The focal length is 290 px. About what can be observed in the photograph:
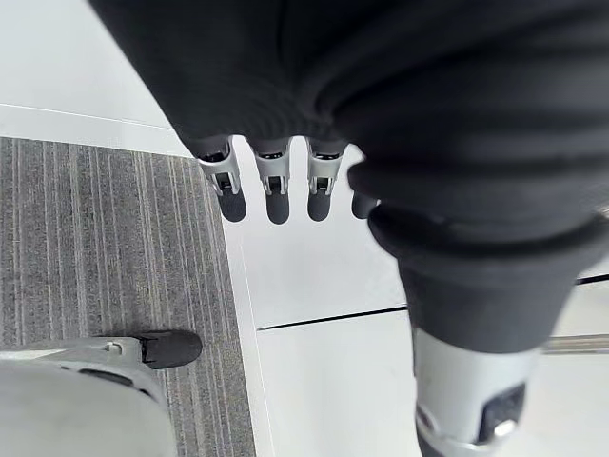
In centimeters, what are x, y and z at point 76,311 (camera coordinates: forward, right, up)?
(46.2, -38.0, -12.1)

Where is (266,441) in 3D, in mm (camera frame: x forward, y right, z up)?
(555, -91, -393)

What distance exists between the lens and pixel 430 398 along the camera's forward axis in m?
0.08

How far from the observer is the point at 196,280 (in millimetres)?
569

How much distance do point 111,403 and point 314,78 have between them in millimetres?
173

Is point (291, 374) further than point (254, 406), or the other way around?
point (254, 406)

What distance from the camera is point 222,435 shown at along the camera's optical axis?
0.53 m

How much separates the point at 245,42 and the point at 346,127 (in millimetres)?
26

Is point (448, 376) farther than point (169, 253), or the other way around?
point (169, 253)

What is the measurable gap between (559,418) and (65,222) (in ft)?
2.14

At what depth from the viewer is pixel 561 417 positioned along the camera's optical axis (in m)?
0.16

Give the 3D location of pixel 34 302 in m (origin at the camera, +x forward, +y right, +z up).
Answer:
(0.437, -0.426, -0.100)

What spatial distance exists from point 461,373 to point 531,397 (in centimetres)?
15.3

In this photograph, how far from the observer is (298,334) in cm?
43.5

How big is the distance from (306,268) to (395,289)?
15.3 centimetres

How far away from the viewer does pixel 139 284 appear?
1.692 ft

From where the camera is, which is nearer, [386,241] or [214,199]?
[386,241]

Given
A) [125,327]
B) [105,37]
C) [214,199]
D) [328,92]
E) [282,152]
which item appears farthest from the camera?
[214,199]

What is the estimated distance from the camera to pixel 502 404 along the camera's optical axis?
0.07 m

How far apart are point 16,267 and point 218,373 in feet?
1.19

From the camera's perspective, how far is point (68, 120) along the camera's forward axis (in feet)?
1.68

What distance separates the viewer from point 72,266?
1.549ft

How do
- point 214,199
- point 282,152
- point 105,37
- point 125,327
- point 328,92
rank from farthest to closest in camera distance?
point 214,199 → point 125,327 → point 105,37 → point 282,152 → point 328,92
